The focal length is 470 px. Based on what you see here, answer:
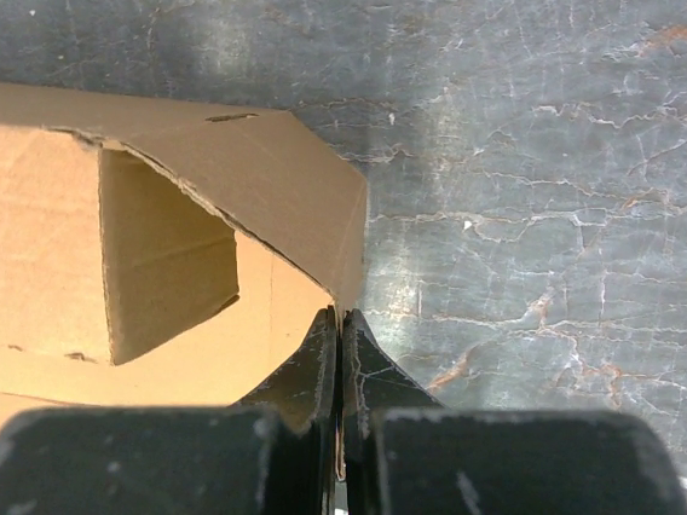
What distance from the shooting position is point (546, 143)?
269 millimetres

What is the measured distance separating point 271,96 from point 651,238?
0.242 metres

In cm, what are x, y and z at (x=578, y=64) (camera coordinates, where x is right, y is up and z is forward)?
(12.6, 10.3, 25.2)

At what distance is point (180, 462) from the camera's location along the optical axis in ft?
0.105

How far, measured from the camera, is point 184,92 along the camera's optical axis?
11.07 inches

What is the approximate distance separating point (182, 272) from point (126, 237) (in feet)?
0.091

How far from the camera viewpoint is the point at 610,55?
0.814 ft

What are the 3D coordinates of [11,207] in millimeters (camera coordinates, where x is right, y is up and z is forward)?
(-81, 12, 116)

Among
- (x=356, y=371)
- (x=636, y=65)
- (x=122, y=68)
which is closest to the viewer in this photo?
(x=356, y=371)

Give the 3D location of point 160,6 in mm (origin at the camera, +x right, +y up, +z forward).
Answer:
(-102, 140, 265)

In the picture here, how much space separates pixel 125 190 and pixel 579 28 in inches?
9.51

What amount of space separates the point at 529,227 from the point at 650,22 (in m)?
0.121

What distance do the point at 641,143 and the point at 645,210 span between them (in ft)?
0.133

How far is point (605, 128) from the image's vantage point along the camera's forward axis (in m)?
0.262

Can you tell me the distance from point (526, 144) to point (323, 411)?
0.791ft

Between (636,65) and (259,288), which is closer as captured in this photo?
(636,65)

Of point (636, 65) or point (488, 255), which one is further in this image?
point (488, 255)

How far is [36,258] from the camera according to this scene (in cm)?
11.8

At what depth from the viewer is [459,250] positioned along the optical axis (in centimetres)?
29.9

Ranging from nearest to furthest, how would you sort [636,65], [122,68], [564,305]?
[636,65] → [122,68] → [564,305]

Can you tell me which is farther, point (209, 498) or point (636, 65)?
point (636, 65)

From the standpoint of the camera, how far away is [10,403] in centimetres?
36.5

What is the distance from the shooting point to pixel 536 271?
0.298m
